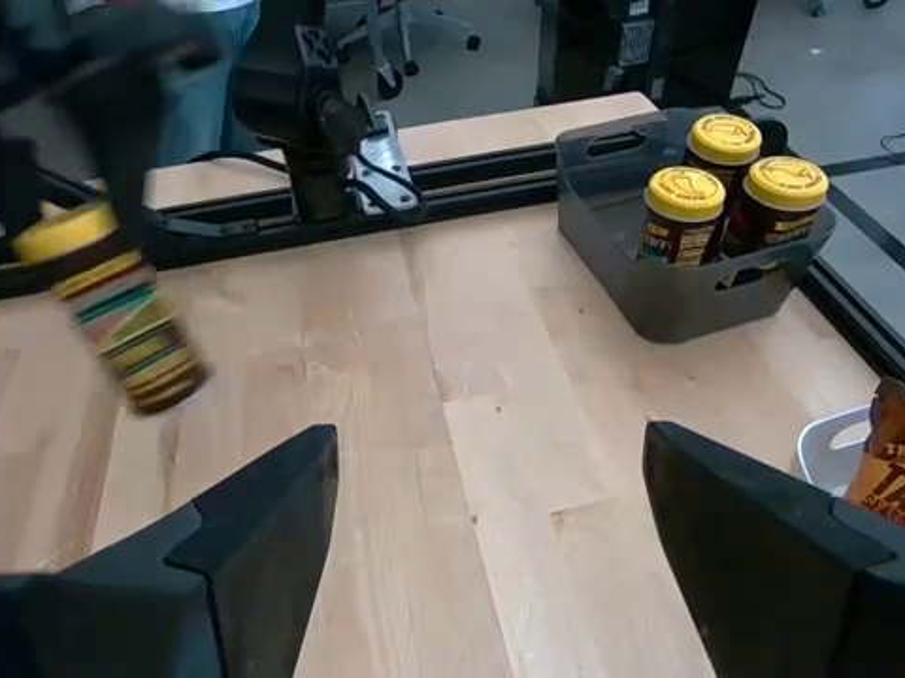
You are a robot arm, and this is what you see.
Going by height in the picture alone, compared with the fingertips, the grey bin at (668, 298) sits higher.
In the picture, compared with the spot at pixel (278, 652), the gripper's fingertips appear higher.
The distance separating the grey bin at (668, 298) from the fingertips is 13.9 inches.
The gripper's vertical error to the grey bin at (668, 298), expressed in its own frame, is 2.6 inches down.
